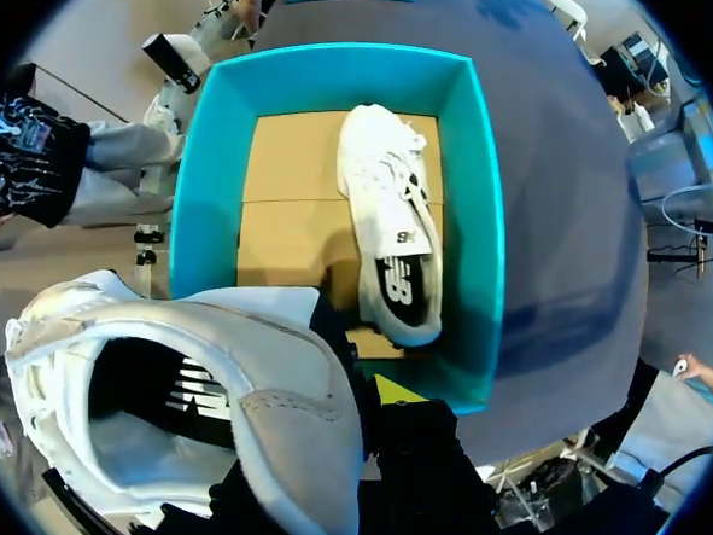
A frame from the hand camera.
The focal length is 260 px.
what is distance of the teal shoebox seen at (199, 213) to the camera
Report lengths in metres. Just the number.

0.229

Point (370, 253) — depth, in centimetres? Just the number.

23.2

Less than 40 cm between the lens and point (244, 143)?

Yes

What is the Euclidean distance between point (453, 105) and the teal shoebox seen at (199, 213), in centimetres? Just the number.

32.5

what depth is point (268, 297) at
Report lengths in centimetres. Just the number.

11.1

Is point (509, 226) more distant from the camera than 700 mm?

No

